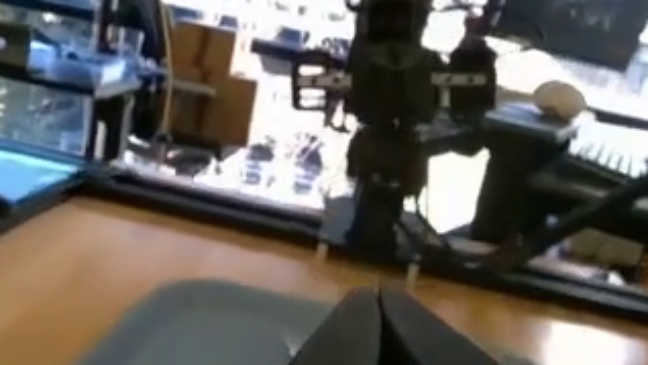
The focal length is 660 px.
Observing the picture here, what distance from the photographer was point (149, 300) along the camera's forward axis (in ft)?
1.80

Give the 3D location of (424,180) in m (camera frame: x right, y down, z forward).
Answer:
(0.116, -0.002, 0.763)

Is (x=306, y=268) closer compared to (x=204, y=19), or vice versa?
(x=306, y=268)

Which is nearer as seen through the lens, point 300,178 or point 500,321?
point 500,321

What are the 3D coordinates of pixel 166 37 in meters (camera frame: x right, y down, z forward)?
(-0.629, -0.574, 2.628)

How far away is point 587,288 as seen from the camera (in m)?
0.80

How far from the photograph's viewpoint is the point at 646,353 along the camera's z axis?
2.248 ft

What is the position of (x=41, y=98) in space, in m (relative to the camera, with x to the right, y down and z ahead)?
(-1.419, -0.418, 3.293)

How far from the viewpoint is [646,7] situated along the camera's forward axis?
1371 mm

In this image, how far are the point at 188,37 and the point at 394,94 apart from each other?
7.572ft

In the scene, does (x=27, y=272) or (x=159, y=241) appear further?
(x=159, y=241)

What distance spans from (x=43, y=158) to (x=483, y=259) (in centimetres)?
310.3

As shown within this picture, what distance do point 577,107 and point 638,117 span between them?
2101 millimetres

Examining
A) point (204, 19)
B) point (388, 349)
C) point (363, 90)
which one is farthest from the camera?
point (204, 19)

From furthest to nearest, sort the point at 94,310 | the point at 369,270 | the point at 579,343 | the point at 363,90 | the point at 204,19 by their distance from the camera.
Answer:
the point at 204,19 > the point at 369,270 > the point at 579,343 > the point at 363,90 > the point at 94,310

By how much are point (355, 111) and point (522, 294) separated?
12.65 inches

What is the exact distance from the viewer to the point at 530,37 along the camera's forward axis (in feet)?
3.73

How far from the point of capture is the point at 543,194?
1.13 meters

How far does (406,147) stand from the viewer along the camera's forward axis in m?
0.74

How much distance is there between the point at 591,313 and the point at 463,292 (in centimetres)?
15.6

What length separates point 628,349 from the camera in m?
0.69

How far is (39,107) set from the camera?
330.4 centimetres

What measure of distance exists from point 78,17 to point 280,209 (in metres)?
2.81
